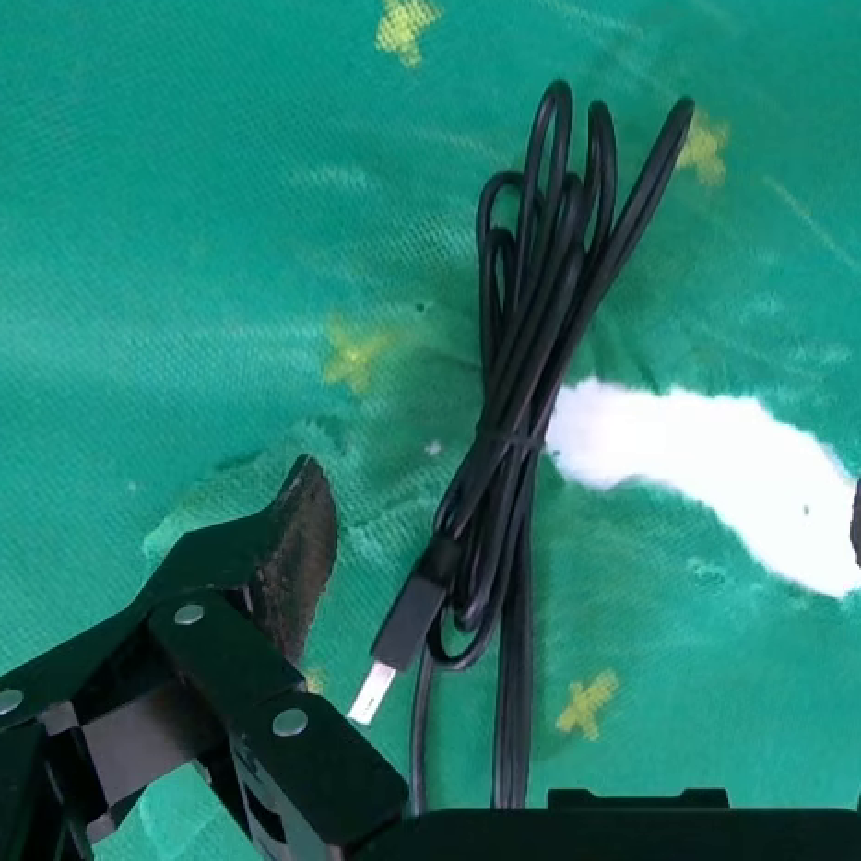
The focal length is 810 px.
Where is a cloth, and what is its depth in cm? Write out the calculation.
Location: (701, 459)
Endpoints: (703, 508), (754, 397)
Apparent size = sqrt((754 - 703)^2 + (508 - 397)^2) = 122 px
True size ≈ 2.4 cm
Distance from the camera = focal length * true size / apparent size = 810 * 2.4 / 122 = 15.9 cm
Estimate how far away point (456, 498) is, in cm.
14.2
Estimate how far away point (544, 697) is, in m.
0.16
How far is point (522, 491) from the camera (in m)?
0.15
